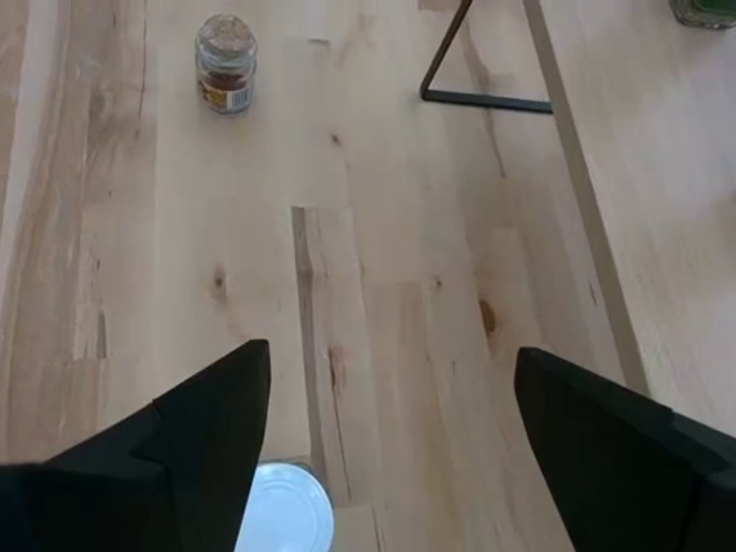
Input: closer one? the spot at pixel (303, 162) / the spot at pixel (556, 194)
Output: the spot at pixel (303, 162)
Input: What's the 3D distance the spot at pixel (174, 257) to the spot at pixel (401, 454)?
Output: 19.1cm
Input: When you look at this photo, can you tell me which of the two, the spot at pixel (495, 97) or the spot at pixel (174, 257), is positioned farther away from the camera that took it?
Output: the spot at pixel (495, 97)
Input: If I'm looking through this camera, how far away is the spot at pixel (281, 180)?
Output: 35.6cm
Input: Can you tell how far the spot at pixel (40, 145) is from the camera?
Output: 31.6cm
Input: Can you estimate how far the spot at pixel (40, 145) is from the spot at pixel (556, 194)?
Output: 38.7cm
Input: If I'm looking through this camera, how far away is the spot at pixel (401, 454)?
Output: 31.1cm
